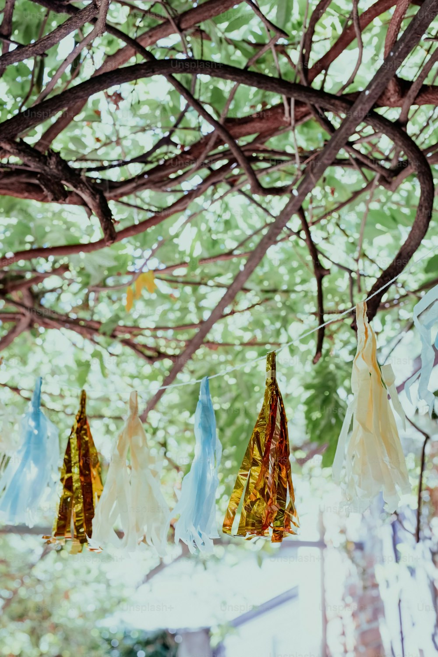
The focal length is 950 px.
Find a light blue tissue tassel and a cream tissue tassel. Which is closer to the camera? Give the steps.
Light blue tissue tassel: at (200, 481), depth ≈ 171.8 cm
Cream tissue tassel: at (371, 430), depth ≈ 155.4 cm
Depths: 155.4 < 171.8
Closer: cream tissue tassel
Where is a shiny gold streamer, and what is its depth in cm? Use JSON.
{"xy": [266, 472], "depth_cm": 166.7}
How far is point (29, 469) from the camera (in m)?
1.93
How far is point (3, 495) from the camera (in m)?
1.90
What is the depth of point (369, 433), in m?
1.55
